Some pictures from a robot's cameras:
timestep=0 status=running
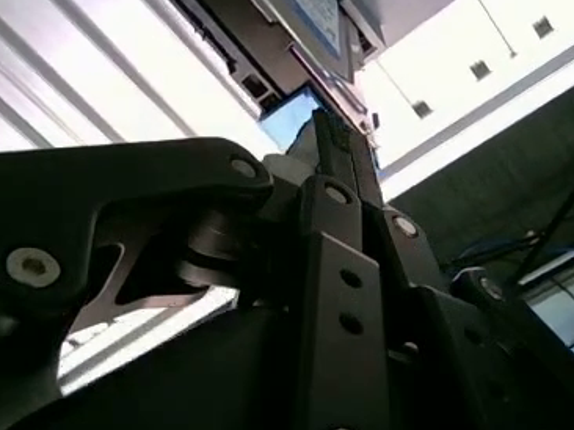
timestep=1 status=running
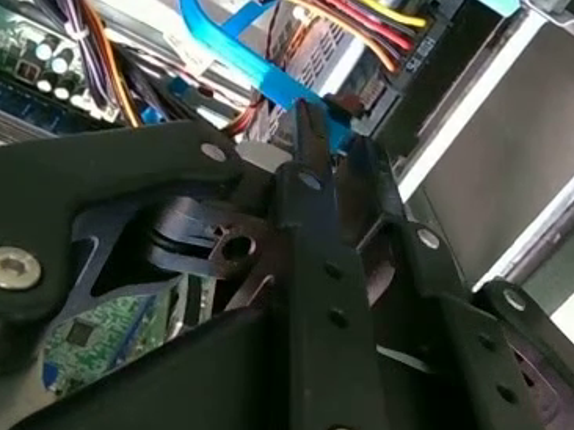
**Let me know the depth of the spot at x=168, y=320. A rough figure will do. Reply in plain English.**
34 centimeters from the camera.

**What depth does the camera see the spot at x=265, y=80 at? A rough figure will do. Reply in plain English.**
Estimated at 18 centimeters.

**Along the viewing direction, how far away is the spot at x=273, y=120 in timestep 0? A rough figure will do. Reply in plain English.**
Approximately 20 centimeters.

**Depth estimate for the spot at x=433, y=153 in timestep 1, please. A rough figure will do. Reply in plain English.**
I'd say 20 centimeters.

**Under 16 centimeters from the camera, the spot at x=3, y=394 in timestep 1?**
Yes

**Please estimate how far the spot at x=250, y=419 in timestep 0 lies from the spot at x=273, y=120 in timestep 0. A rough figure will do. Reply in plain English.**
I'd say 14 centimeters.

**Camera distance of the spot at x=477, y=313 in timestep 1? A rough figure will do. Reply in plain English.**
It's 10 centimeters away.

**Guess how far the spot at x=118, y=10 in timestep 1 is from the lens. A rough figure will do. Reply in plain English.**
Somewhere near 32 centimeters.

